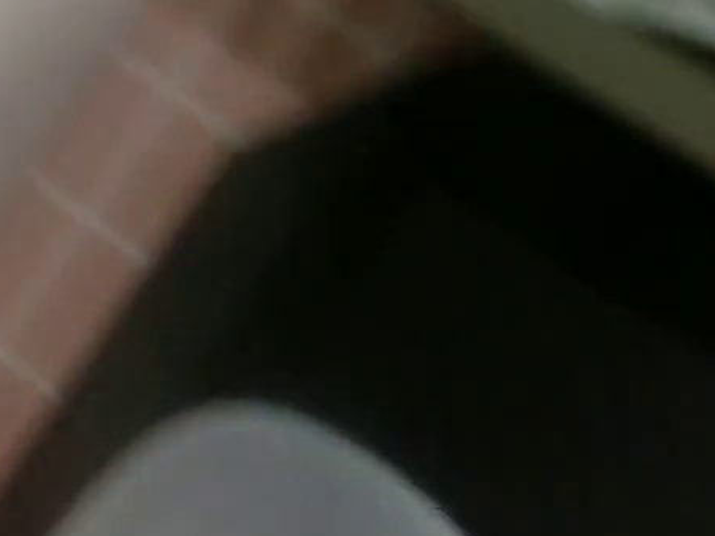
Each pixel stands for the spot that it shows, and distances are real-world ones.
Point (227, 460) and point (7, 449) sit about 7 cm from each other.
Between point (374, 333) and point (517, 344), the distance is 4 cm.
Measured from the camera, point (517, 344) is 35 cm away.
Point (555, 478) sits 34 cm from the camera.
Point (314, 27) sits 38 cm from the camera.
